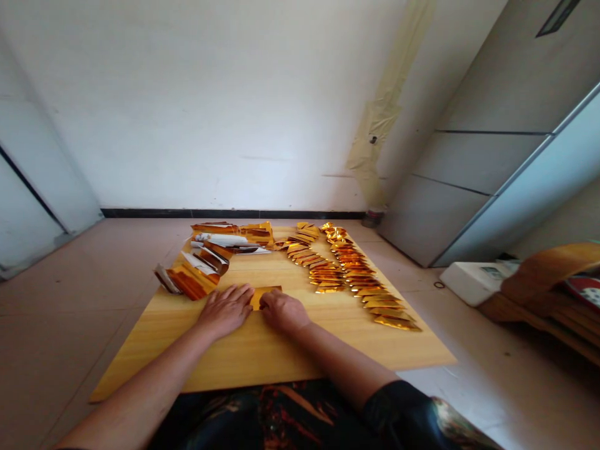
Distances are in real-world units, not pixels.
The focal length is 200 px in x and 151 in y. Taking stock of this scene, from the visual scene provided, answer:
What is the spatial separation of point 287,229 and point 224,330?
0.495 meters

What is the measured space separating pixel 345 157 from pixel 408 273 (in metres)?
1.257

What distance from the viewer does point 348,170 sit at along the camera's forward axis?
67.90 inches

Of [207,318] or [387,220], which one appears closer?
[207,318]

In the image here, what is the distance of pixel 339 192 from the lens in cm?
187.2

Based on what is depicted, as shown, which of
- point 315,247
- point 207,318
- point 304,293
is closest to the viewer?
point 207,318

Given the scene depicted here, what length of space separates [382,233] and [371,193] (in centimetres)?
49.3

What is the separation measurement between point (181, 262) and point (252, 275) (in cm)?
20.0

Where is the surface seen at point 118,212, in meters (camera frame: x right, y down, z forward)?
(-1.558, -0.144, 1.566)

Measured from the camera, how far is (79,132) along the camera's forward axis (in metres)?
1.156

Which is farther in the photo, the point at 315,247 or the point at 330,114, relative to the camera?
the point at 330,114

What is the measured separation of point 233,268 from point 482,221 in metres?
1.396

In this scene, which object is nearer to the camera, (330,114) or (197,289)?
(197,289)

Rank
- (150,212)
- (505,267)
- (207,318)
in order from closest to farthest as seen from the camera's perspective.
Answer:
(207,318), (505,267), (150,212)

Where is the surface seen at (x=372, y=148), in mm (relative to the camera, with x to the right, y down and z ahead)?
(566, -812, 1594)

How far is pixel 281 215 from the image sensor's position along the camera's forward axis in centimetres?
194.3

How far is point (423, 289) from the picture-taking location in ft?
4.236

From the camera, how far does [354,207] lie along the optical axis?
201.5 cm

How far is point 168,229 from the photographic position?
1.593 metres

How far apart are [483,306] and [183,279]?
1.512 m

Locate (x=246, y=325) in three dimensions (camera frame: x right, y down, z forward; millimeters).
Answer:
(-109, 271, 398)

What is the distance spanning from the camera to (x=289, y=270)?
56.5 cm

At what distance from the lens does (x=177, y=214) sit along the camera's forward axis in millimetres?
1673
